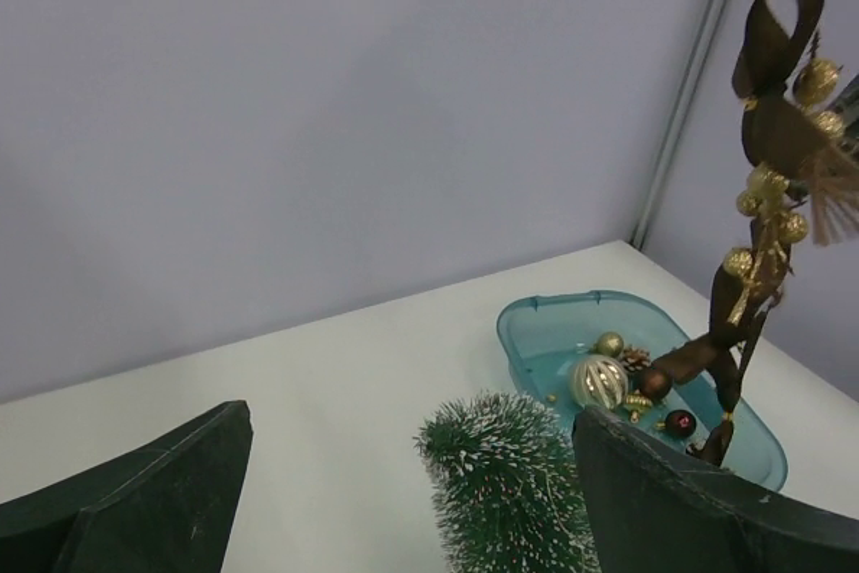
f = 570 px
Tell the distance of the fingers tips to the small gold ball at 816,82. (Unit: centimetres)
18.0 cm.
